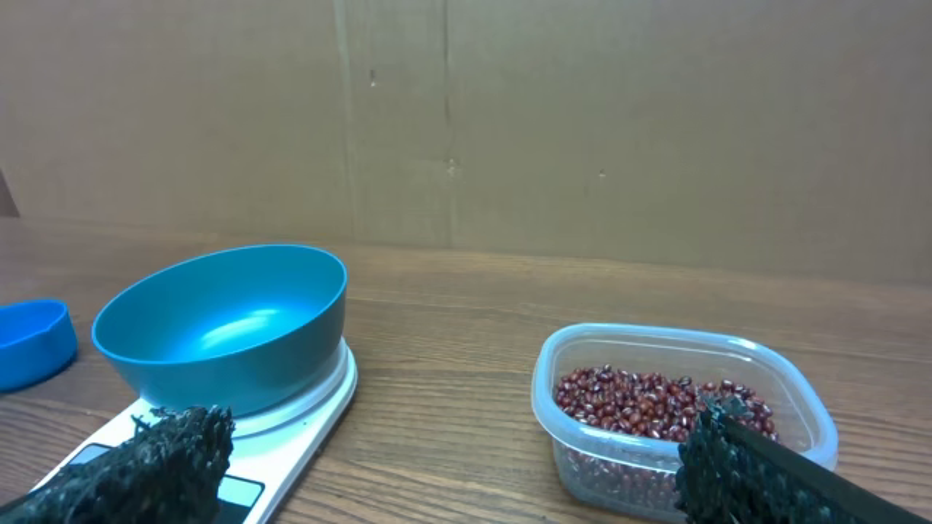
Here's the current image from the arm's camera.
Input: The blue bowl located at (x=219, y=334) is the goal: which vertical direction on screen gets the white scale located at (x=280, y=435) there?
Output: up
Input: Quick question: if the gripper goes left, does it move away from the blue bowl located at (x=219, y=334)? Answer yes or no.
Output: no
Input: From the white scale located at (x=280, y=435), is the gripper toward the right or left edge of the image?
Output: right
